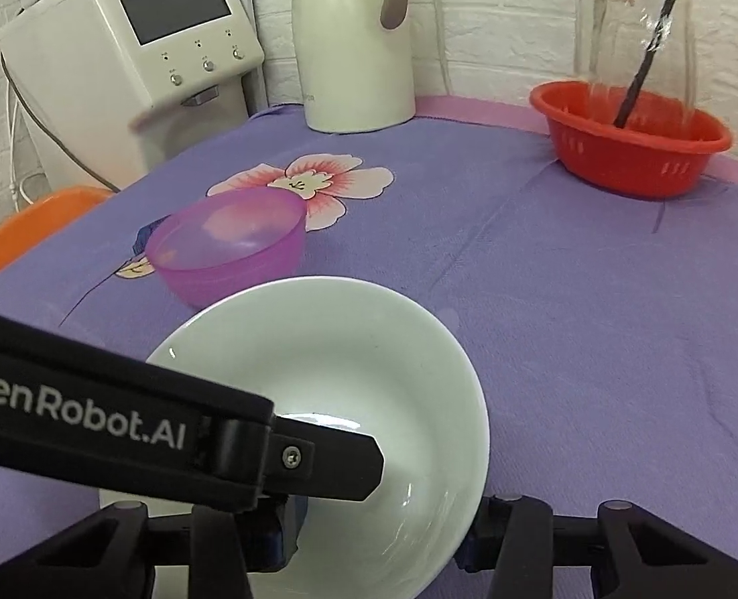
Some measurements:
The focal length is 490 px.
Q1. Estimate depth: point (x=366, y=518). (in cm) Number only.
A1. 12.9

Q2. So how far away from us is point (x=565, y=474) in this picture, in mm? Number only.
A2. 184

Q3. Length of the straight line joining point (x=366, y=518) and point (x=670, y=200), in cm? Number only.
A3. 37.6

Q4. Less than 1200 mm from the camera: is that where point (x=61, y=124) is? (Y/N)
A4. Y

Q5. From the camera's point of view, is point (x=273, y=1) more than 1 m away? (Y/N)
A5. N

